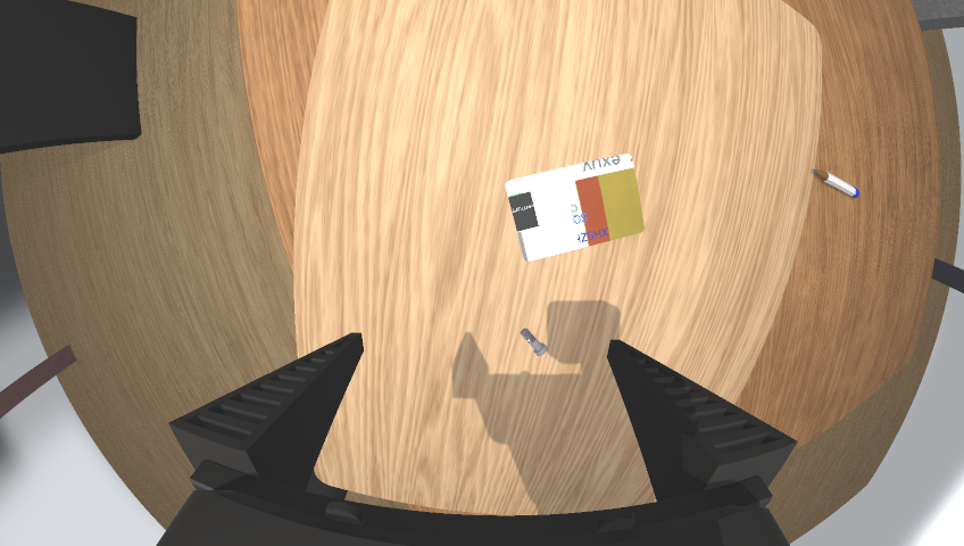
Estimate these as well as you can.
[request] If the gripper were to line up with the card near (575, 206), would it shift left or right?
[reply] right
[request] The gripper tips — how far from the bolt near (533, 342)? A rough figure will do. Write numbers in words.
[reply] one hundred forty-nine millimetres
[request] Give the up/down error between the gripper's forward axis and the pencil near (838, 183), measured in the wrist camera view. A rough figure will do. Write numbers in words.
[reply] sixty-five millimetres up
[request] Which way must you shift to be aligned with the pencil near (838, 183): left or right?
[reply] right
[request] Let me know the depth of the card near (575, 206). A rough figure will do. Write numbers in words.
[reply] two hundred fifteen millimetres
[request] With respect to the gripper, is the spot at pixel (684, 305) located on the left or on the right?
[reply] right
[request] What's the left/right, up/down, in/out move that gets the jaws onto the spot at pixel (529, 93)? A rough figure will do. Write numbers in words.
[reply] twenty-five millimetres to the right / ninety-two millimetres up / one hundred thirty-eight millimetres forward
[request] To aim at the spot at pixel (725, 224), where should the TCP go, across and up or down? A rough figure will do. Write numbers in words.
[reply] one hundred seventy-nine millimetres to the right / fifteen millimetres up
